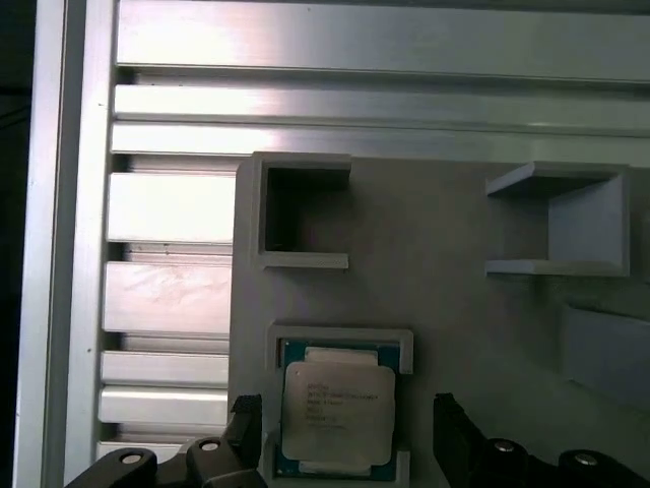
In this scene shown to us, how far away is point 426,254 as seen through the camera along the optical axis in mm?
173

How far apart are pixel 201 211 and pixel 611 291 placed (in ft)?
0.600

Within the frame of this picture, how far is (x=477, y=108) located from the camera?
182 mm

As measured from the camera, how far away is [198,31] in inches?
7.18

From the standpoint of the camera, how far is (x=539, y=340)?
0.172 meters

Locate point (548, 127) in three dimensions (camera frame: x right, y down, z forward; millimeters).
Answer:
(103, -55, 182)

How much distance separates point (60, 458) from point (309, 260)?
150 mm

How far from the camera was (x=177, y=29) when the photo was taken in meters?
0.182

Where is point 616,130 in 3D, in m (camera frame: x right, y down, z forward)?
(0.134, -0.053, 0.181)

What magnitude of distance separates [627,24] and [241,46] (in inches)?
6.94

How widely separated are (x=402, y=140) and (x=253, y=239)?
3.49 inches

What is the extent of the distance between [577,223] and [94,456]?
8.88 inches

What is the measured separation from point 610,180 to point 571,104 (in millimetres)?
64

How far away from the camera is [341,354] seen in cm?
15.9

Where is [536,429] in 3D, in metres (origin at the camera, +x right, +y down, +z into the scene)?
(0.091, 0.077, 0.171)

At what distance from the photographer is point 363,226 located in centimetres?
17.3

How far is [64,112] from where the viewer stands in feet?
0.594

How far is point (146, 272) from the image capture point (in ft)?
0.590
